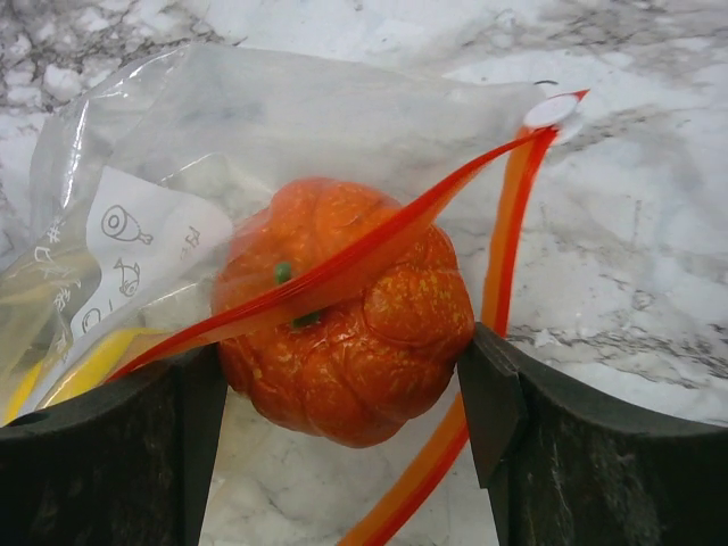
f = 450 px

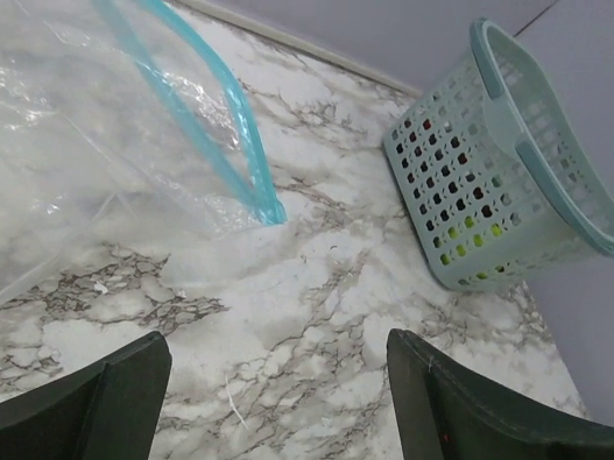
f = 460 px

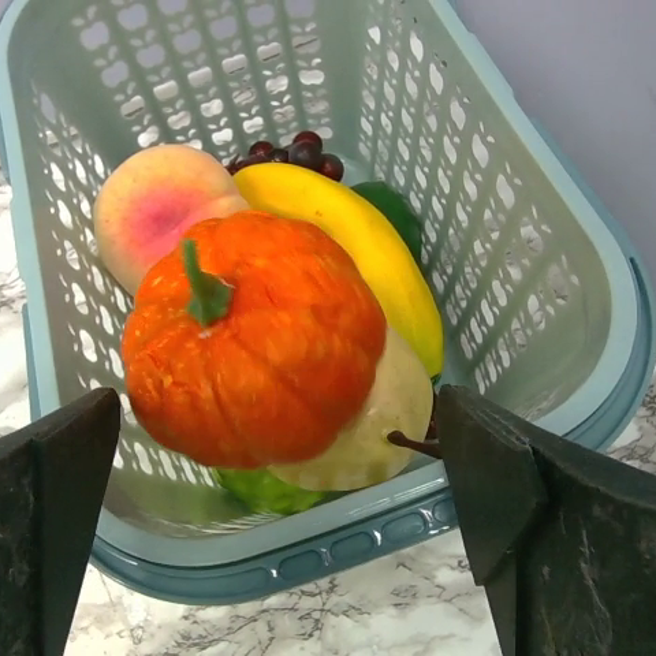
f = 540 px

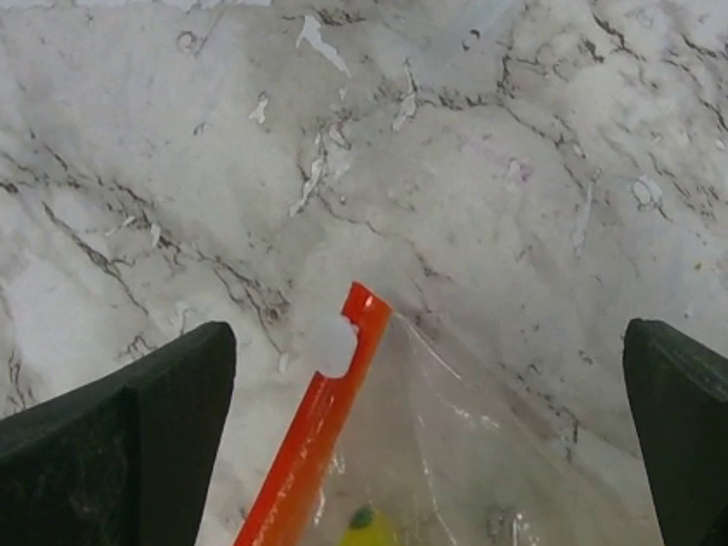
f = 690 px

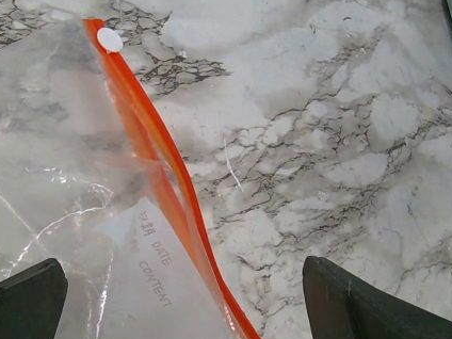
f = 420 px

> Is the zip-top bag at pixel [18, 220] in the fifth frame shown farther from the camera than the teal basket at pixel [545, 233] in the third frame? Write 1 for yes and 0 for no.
1
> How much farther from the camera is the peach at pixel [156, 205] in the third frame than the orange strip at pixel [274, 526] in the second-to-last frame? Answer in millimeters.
55mm
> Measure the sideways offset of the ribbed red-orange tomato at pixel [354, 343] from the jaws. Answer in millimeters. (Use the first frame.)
right: 3mm
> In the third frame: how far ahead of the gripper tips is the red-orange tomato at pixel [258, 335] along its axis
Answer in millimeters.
20mm
